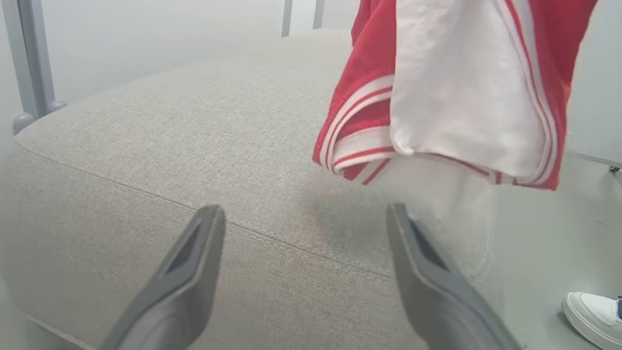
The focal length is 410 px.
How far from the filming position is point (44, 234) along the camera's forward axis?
40.5cm

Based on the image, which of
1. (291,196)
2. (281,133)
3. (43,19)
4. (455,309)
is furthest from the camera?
(43,19)

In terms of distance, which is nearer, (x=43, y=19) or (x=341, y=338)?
(x=341, y=338)

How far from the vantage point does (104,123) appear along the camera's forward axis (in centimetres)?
43.7

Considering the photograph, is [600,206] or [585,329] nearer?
[585,329]

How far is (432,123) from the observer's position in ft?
0.770

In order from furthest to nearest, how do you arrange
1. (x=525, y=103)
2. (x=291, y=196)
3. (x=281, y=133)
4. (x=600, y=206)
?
(x=600, y=206)
(x=281, y=133)
(x=291, y=196)
(x=525, y=103)

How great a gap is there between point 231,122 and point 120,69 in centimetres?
59.5

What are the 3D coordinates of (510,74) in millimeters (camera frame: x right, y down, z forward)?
(105, -53, 210)

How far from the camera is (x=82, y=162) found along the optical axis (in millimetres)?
396

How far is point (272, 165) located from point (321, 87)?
0.230m

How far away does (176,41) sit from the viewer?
1061 mm

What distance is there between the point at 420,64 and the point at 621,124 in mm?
1334

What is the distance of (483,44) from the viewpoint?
213 millimetres

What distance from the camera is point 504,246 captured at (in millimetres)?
944

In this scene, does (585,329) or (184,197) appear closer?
(184,197)

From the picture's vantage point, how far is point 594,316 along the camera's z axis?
713 millimetres

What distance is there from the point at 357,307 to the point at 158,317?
26.6cm

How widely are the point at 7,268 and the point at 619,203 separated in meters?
1.498

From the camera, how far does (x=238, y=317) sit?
1.150 ft

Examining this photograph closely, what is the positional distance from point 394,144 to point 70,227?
0.324m

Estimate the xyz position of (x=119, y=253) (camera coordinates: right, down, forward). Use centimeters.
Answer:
(-17.6, 7.2, 37.6)

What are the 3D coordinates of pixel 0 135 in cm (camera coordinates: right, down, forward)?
(-52.9, -6.7, 67.8)
